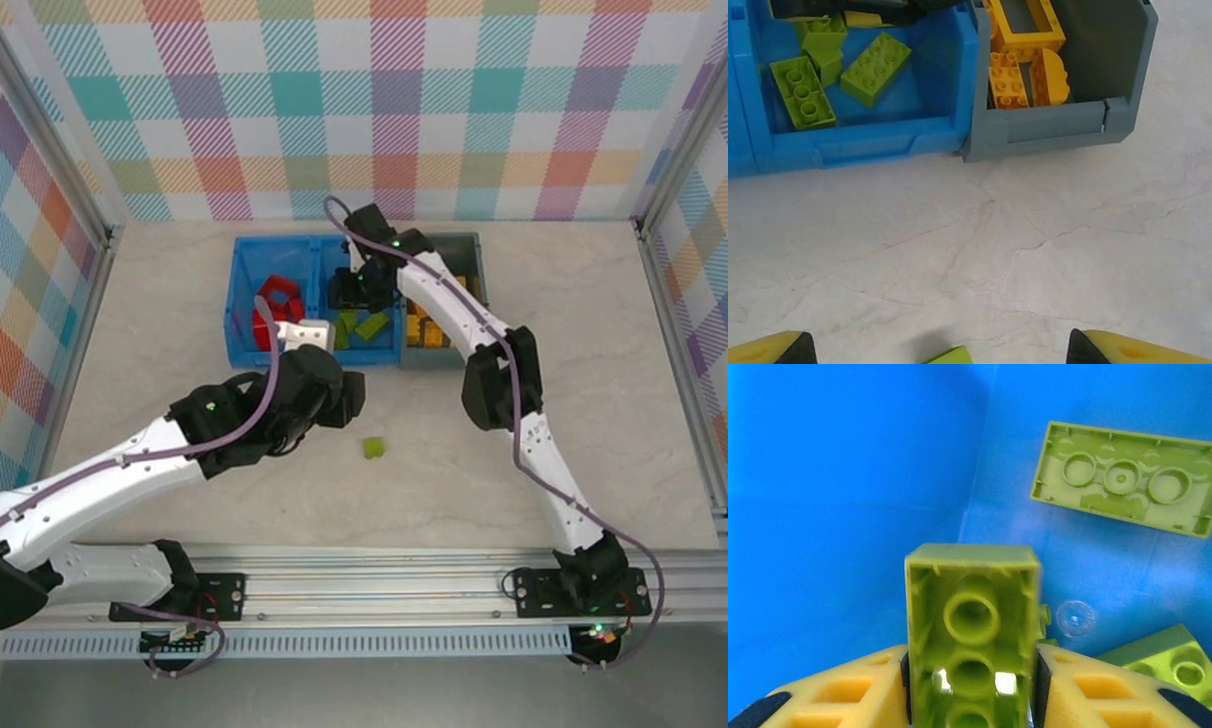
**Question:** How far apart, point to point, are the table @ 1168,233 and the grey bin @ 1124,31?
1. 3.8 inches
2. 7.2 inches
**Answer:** 2.

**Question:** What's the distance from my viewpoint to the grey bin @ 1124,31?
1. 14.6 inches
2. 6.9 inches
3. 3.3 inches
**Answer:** 1.

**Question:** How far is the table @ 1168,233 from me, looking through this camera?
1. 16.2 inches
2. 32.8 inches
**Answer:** 1.

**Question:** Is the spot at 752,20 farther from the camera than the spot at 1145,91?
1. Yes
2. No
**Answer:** 2.

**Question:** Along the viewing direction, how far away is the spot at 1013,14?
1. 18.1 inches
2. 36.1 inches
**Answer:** 1.

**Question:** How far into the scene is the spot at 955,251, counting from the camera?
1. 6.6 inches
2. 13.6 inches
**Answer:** 2.

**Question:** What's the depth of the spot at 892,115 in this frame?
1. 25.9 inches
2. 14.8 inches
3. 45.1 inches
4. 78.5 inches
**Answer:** 2.

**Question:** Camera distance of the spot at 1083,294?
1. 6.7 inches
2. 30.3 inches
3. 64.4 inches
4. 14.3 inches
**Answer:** 4.

